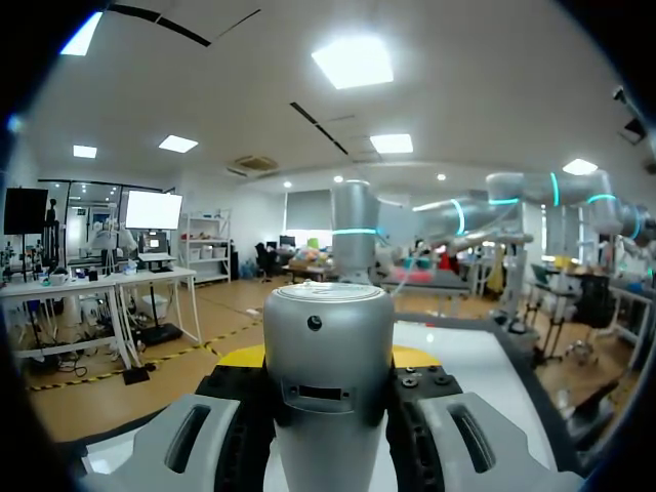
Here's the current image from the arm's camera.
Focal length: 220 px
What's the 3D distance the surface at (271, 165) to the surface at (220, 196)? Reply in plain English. About 1.57 meters apart.
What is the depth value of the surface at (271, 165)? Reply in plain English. The depth is 4.23 meters.
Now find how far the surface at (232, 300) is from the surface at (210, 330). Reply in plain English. Best guess: 1.25 meters.
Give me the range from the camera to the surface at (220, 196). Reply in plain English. It's 4.69 meters away.
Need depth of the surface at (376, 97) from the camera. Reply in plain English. Roughly 1.92 meters.
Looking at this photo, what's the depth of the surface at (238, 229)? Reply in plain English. The depth is 5.24 meters.
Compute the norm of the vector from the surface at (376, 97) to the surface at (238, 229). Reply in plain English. They're about 4.56 meters apart.
